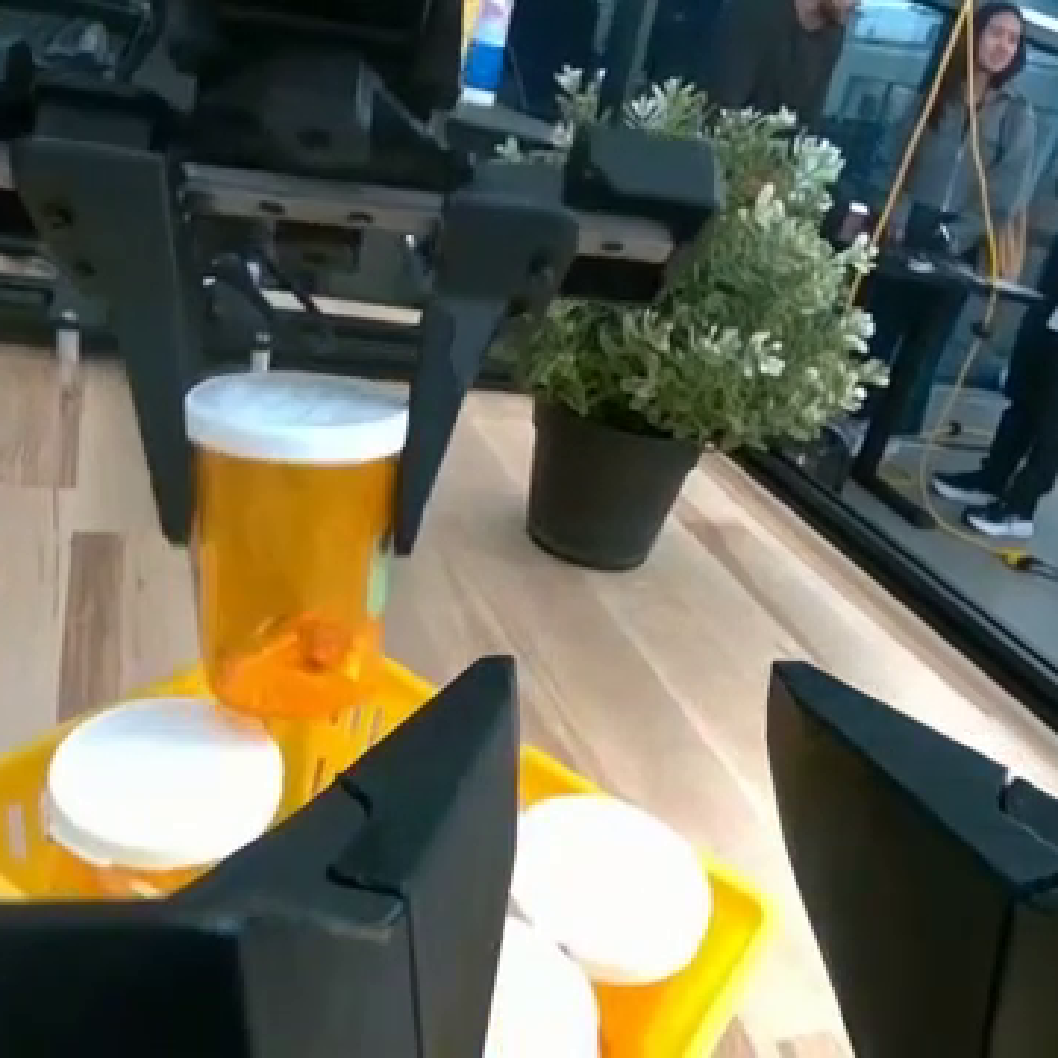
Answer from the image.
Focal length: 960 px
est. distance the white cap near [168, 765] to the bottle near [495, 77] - 44 inches
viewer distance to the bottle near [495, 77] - 45 inches
